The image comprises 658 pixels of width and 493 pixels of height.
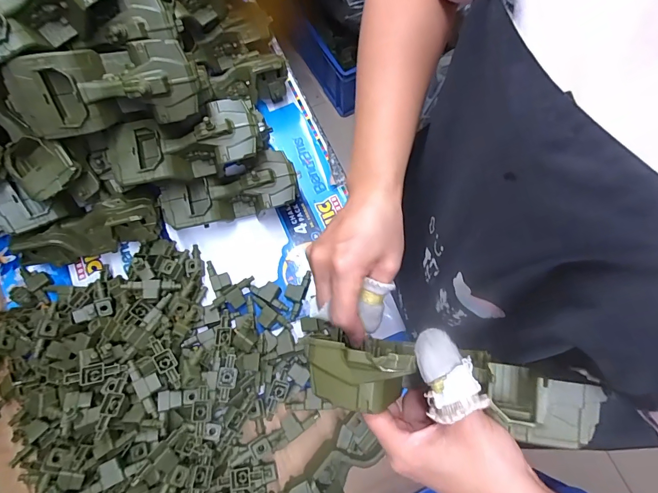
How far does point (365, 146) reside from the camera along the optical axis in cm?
28.9

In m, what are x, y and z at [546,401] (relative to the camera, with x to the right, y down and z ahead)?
(0.126, 0.090, 0.213)

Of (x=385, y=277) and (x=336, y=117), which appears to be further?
(x=336, y=117)

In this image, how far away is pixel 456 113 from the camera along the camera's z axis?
23.6cm

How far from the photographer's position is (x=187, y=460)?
0.406 m

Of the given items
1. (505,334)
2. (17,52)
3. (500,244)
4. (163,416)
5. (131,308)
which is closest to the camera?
(500,244)

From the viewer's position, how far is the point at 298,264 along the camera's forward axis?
516mm

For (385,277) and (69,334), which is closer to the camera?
(385,277)

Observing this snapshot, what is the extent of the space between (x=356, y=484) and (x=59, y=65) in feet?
1.803

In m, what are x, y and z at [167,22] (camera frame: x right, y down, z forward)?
(-0.178, -0.247, 0.404)

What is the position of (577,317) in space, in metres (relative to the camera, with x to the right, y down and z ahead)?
(0.117, 0.033, 0.173)

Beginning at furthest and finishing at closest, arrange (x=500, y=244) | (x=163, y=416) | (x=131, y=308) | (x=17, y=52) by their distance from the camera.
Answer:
(x=131, y=308), (x=163, y=416), (x=17, y=52), (x=500, y=244)

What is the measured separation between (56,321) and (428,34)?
50.2 cm

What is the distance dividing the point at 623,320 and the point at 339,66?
123.9cm

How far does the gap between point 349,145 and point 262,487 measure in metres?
1.178

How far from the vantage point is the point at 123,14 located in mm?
393

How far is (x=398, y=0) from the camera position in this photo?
0.908ft

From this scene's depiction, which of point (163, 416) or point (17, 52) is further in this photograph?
point (163, 416)

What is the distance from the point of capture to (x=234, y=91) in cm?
54.9

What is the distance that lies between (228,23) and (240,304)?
41.1cm

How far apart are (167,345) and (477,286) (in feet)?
1.162

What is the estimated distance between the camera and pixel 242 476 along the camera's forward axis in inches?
16.65

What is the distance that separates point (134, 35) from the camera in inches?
15.66
